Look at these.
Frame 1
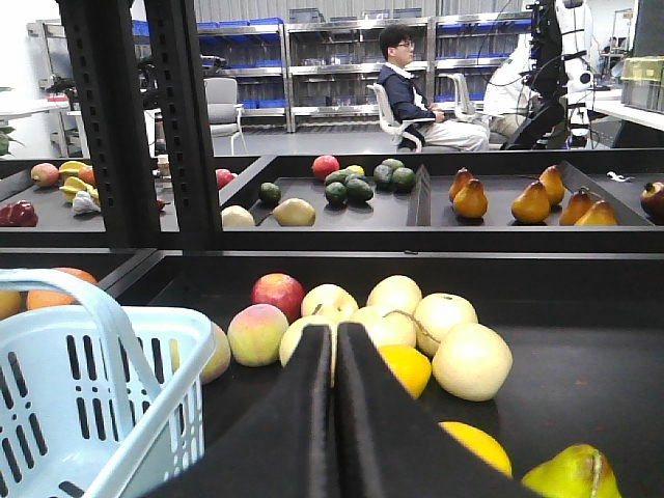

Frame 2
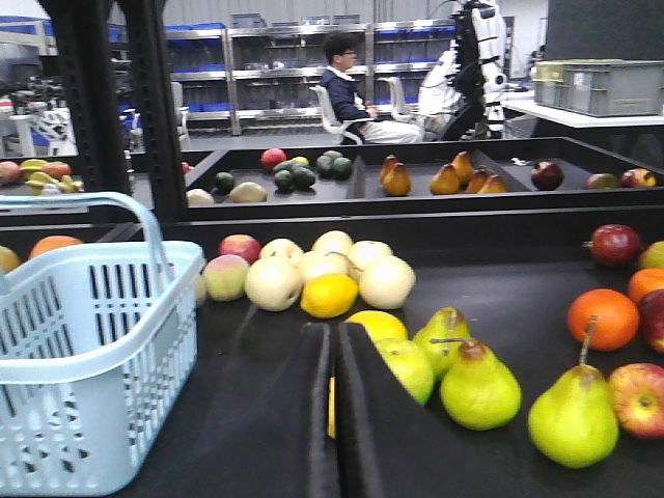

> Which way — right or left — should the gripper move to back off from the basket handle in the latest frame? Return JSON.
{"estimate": "right"}
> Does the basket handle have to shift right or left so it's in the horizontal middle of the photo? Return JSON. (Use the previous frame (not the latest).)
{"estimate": "right"}
